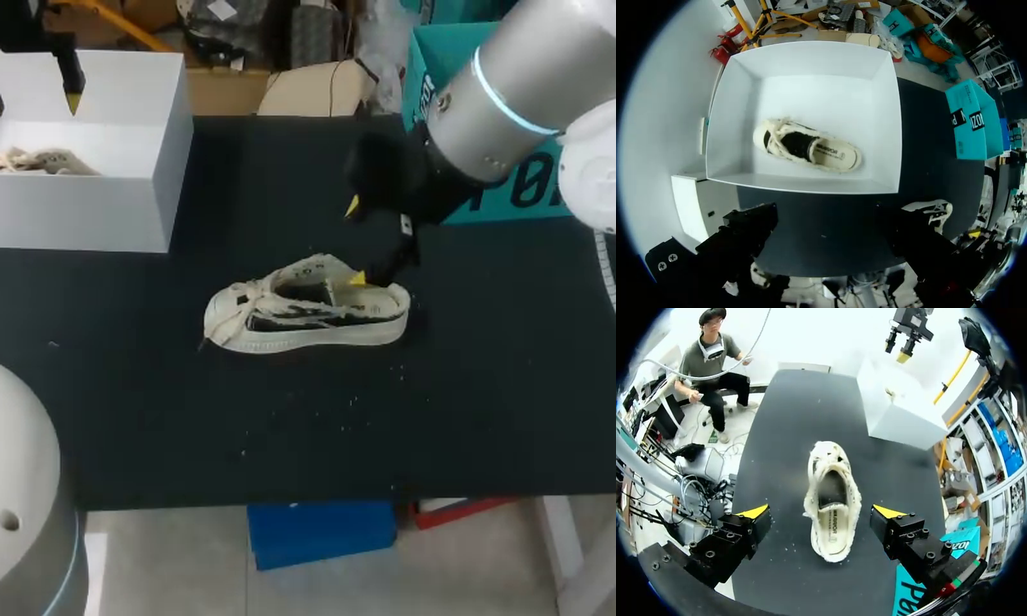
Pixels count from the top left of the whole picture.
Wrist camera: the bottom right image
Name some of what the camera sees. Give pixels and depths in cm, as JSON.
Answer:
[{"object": "shoe", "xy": [831, 501], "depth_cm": 22.7}]

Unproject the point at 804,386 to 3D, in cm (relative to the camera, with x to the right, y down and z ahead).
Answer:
(-7.5, -29.3, 47.9)

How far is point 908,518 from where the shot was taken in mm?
65

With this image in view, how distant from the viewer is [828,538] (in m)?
0.241

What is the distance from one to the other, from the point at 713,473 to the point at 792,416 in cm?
83.8

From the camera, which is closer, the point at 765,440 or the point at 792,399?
the point at 765,440

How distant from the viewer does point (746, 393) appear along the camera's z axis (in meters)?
1.136

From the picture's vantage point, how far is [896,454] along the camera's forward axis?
401mm

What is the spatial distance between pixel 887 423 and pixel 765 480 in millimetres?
360

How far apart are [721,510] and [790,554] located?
850 mm

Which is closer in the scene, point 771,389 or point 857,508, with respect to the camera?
point 857,508

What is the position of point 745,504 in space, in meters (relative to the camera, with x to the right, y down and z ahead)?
(-0.174, 0.098, 0.262)

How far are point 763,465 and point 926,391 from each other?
2.068 meters

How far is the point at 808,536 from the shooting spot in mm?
256

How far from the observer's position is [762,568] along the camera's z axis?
0.202m

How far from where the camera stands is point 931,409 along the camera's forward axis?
40.9 cm

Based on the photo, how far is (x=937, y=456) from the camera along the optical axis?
1.470 meters

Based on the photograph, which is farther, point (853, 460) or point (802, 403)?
point (802, 403)
